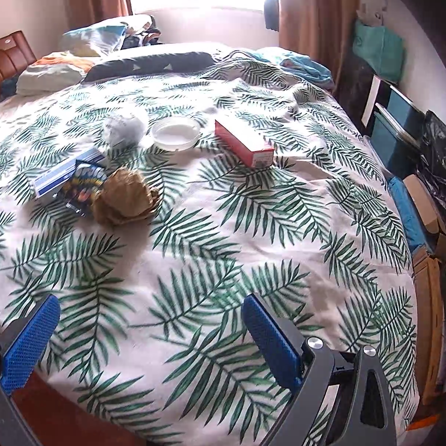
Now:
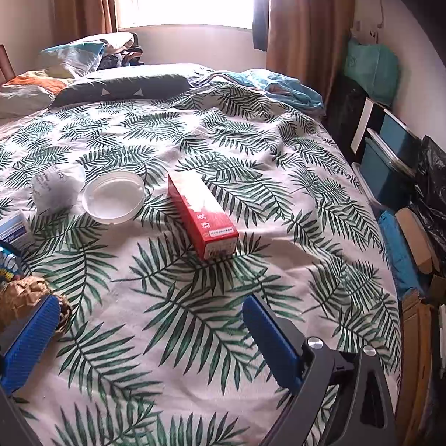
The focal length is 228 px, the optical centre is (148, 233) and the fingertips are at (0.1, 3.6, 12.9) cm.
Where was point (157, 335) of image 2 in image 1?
[228, 213]
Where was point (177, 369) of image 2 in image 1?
[247, 234]
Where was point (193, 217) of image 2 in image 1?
[240, 141]
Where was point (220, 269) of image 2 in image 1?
[264, 175]
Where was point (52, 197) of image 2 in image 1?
[127, 131]
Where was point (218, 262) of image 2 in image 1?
[261, 171]
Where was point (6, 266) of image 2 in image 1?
[95, 176]
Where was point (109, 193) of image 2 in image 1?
[169, 132]
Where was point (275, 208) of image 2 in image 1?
[295, 144]
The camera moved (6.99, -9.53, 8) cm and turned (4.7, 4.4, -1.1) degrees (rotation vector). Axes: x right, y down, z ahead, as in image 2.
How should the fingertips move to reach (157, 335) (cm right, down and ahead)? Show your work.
Same point in image 1: (228, 213)
Lens distortion: too large to triangulate
Depth by eye ≈ 19.7 cm
Right of the camera ≈ 0.8 cm
Down from the camera ≈ 9.5 cm
Offset = (right, down, depth) − fingertips = (0.8, 9.5, 19.7) − (0.1, 3.6, 12.9) = (0.7, 5.9, 6.8) cm
If I closed now, would that point be between the fingertips? no
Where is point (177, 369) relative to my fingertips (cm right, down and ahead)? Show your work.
Same point in image 1: (247, 234)
Lens distortion: too large to triangulate
Depth by eye ≈ 17.2 cm
Right of the camera ≈ 2.5 cm
Down from the camera ≈ 11.9 cm
Offset = (right, down, depth) − fingertips = (2.5, 11.9, 17.2) − (0.1, 3.6, 12.9) = (2.4, 8.3, 4.3) cm
If I closed now, would that point be between the fingertips? no
